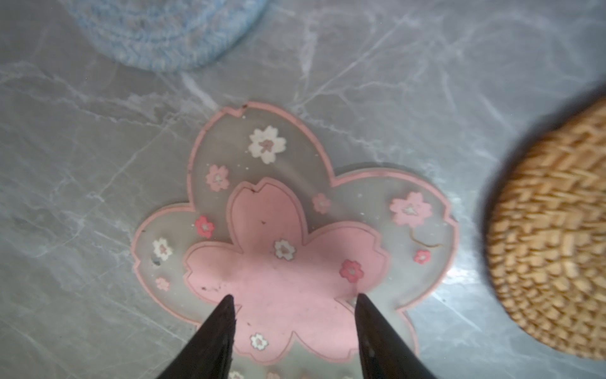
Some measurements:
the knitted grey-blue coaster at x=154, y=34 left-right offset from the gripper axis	5.1 cm left
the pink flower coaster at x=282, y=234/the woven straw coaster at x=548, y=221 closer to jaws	the pink flower coaster
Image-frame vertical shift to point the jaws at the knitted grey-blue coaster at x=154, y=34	up
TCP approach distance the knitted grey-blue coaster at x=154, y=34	3.3 cm
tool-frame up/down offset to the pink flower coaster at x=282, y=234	2.5 cm up
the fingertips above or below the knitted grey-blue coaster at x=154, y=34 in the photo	below
